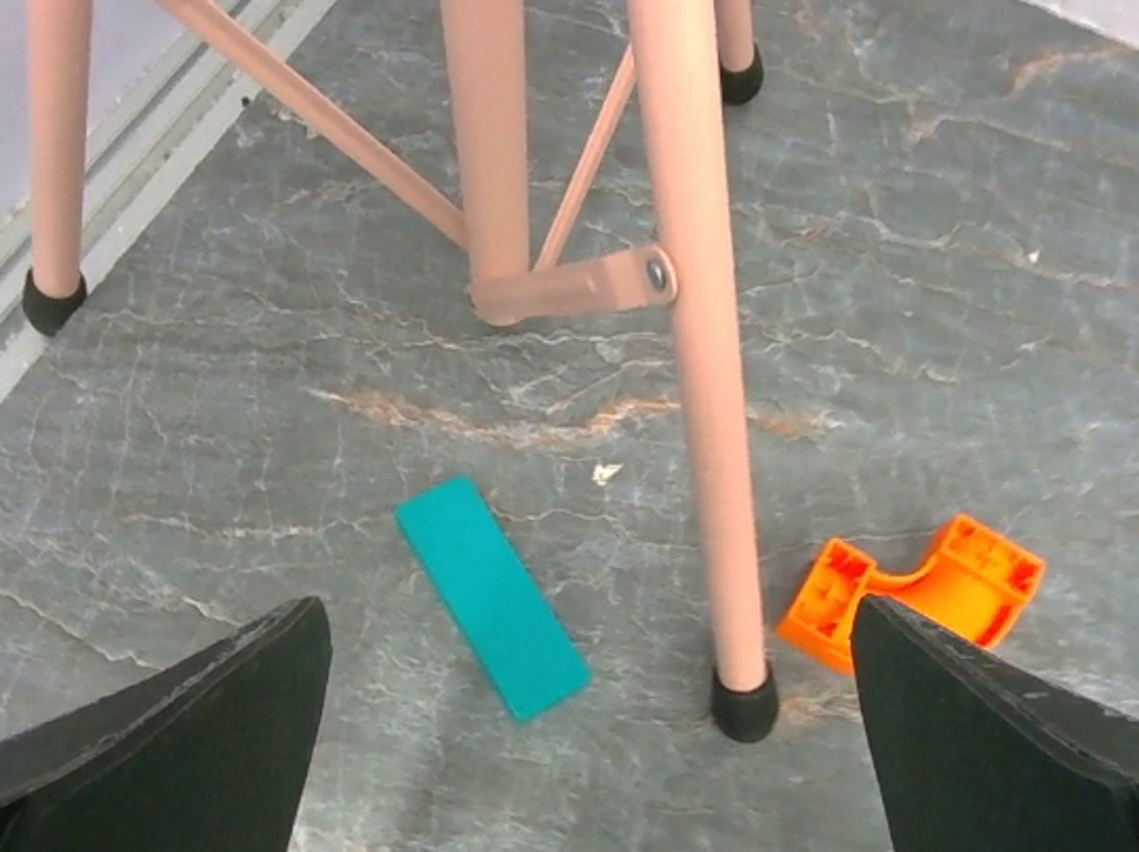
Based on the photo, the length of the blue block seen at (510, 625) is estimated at 0.075 metres.
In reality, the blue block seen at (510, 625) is 0.025 metres wide.
